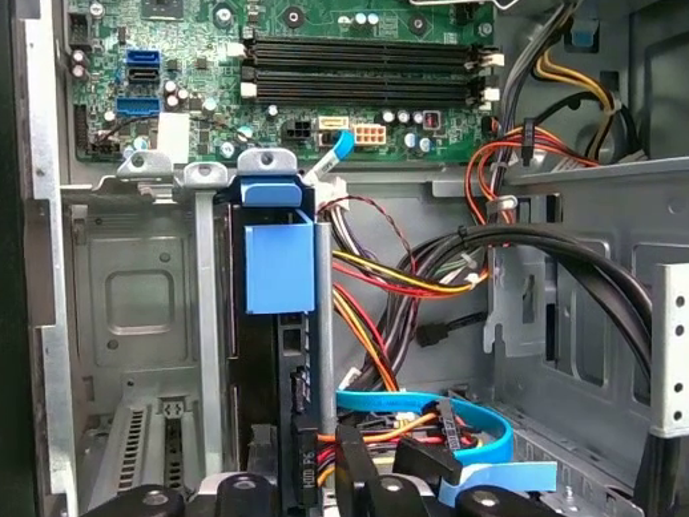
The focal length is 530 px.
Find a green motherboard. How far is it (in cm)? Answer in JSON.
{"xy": [189, 7], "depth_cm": 28.0}
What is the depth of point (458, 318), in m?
0.335
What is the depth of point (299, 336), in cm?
16.2
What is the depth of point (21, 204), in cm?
12.6
